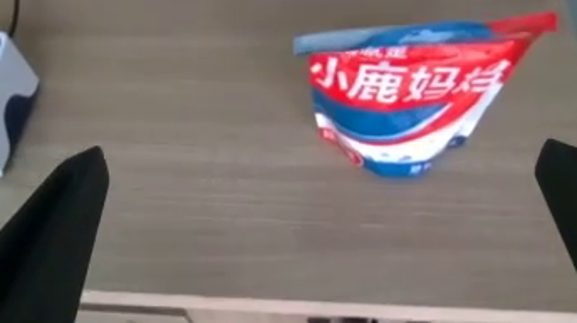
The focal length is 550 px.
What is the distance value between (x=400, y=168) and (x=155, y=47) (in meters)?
0.254

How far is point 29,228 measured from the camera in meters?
0.091

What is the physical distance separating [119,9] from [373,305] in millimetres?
376

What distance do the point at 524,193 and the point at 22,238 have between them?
0.416 meters

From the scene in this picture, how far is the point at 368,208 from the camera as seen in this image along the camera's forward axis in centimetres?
42.3

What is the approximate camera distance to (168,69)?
0.500 metres

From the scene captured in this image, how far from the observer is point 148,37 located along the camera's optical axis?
0.523m

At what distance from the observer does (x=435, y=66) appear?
0.359 m

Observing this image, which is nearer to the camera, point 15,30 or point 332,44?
point 332,44

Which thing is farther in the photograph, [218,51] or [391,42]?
[218,51]

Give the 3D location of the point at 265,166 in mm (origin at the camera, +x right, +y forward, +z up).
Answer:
(-19, 442, -5)

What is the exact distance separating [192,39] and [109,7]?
99mm

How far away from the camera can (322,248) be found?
407 mm

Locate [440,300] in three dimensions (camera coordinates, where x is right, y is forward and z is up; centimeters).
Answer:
(10.8, 38.9, -10.0)

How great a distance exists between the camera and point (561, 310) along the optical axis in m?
0.394

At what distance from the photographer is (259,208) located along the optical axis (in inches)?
16.67

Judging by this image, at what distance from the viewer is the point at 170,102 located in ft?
1.566

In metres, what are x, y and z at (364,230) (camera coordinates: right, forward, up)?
(0.057, 0.414, -0.052)

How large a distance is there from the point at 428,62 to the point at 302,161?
135 millimetres

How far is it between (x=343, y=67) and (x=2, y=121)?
0.289 meters
